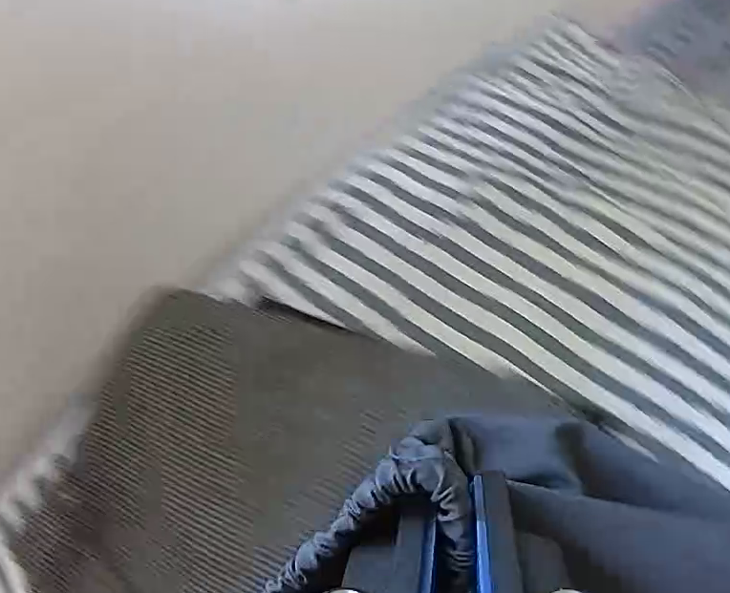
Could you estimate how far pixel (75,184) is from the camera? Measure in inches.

15.6

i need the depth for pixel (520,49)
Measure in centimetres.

57.1

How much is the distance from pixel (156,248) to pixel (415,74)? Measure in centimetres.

28.6

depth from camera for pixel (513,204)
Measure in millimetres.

419

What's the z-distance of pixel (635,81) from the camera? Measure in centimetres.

50.5

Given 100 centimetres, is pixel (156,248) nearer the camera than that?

Yep

